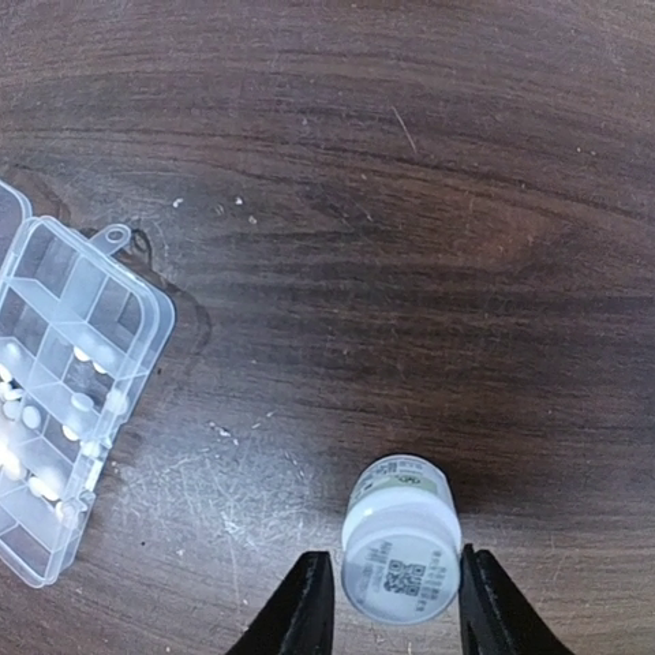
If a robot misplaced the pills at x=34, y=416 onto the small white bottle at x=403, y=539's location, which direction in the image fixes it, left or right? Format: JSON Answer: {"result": "left"}
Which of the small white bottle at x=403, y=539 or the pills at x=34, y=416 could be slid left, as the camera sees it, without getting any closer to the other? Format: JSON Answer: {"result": "the pills"}
